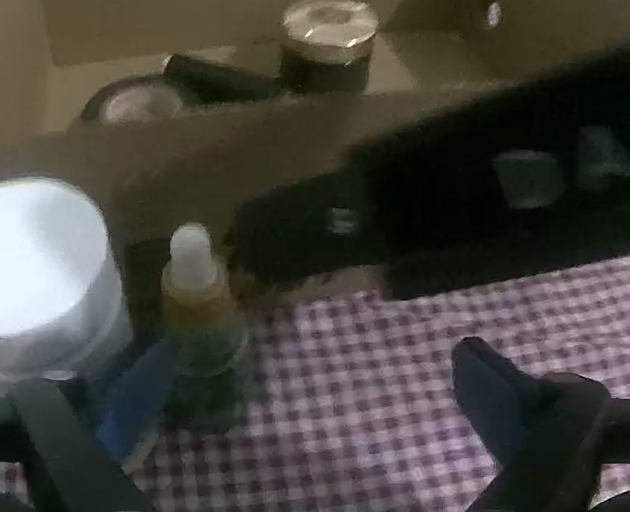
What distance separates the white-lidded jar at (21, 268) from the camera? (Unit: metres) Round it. 0.13
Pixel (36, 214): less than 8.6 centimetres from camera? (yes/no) No.
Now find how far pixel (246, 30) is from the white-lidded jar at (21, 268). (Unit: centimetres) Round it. 29
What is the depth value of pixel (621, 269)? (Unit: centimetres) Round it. 30
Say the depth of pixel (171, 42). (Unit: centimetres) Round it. 36
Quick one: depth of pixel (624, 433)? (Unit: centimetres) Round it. 9
